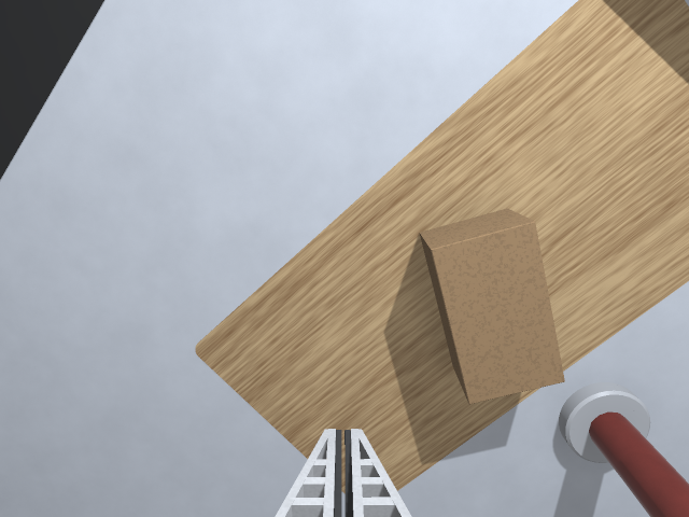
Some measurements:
How far apart sideways are the gripper tips and the box near (494, 304), and in what direction (cm)? Reply in plain English. It comes to 13.3 centimetres right.
I want to know the distance between the gripper fingertips and the spot at (187, 383). Measure in cm. Reply in plain English. The spot at (187, 383) is 43.2 centimetres away.
Is the target, the spot at (380, 430), left or right of where the fingers are? Reply in plain English. The spot at (380, 430)? right.
Is the spot at (268, 287) within 5 centimetres of the gripper's line of approach? Write 1 for yes and 0 for no. 0
